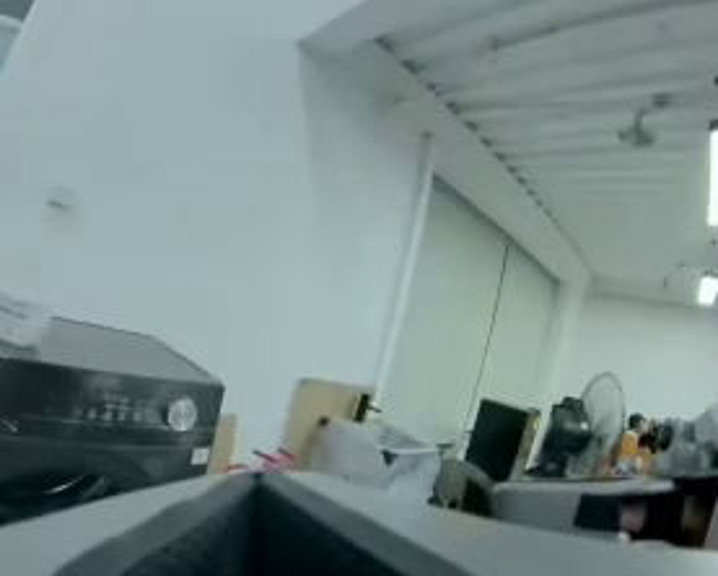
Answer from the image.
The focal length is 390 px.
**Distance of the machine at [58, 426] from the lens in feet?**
Roughly 1.6 feet.

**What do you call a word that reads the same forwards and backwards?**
A palindrome

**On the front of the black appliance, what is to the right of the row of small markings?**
A round silver knob

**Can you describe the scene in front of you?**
I see a tilted, slightly blurry view of a white room with a ridged ceiling and bright lights on the right. A black appliance with a round knob is on the left, and a fan and assorted clutter are on the right. The rim of something grey with a dark inside fills the bottom of my view.

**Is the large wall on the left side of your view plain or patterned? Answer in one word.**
Plain

